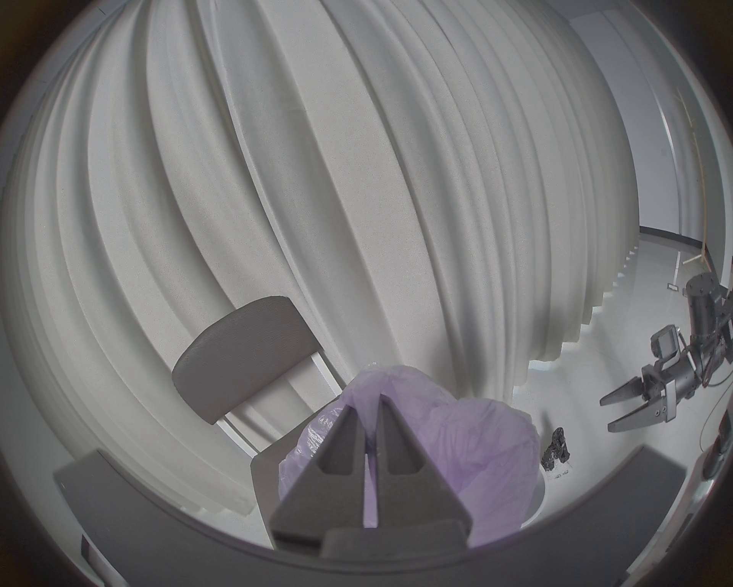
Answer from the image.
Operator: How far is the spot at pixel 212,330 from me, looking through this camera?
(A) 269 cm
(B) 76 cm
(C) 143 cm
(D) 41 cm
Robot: D
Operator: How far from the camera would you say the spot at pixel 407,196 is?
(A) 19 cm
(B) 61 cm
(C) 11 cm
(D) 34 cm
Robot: D
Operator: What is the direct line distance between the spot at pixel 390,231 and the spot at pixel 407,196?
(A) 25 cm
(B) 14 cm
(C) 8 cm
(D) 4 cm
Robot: C
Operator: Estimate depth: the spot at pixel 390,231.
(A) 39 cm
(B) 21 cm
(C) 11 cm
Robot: A
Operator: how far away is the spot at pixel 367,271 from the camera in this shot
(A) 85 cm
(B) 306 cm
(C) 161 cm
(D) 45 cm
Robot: D
